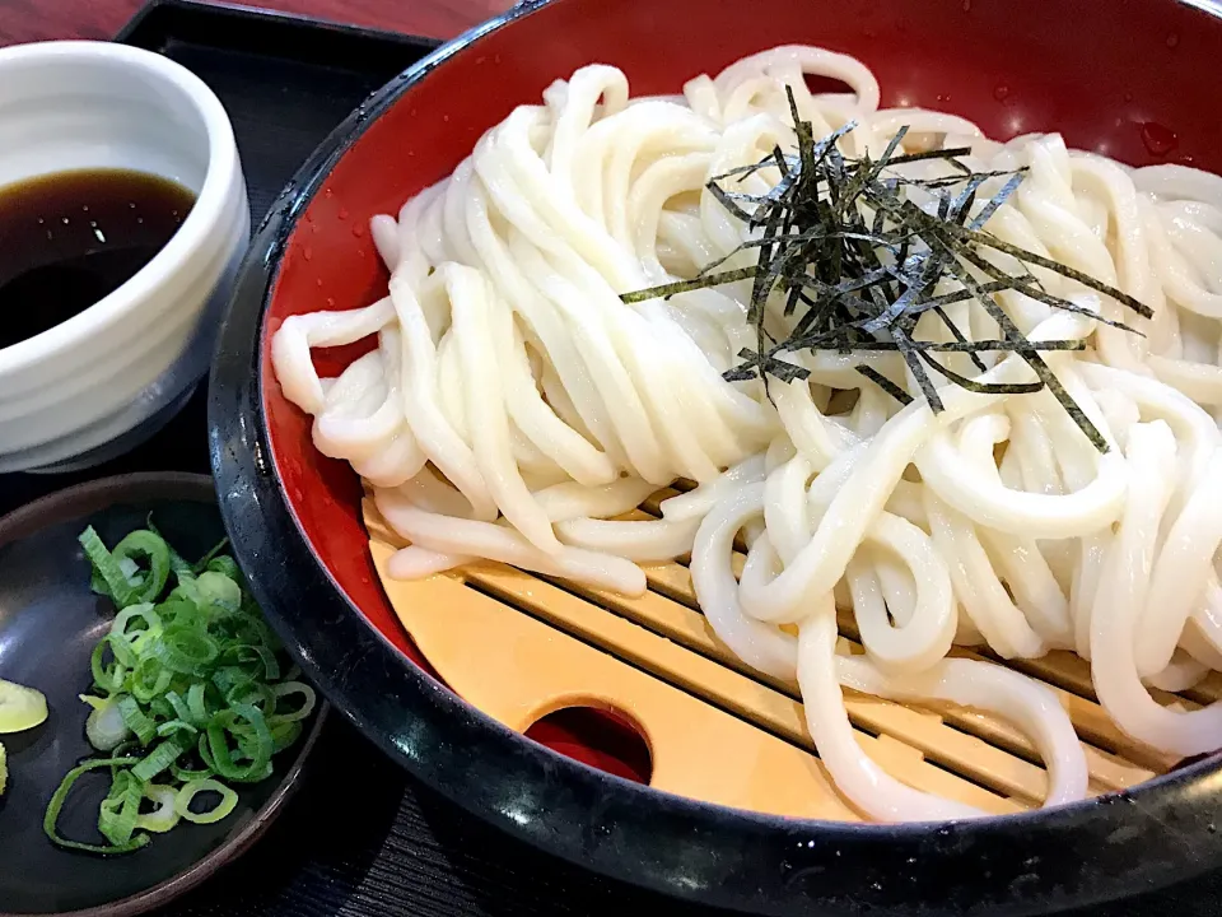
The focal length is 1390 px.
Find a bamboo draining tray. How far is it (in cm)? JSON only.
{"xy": [726, 701], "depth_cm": 27.1}
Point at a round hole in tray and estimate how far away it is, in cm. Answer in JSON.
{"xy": [596, 740], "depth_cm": 28.9}
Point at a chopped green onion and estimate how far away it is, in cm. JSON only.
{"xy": [178, 689], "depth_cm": 29.5}
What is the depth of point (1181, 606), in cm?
24.8
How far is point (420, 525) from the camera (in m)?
0.29
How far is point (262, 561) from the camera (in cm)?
25.9
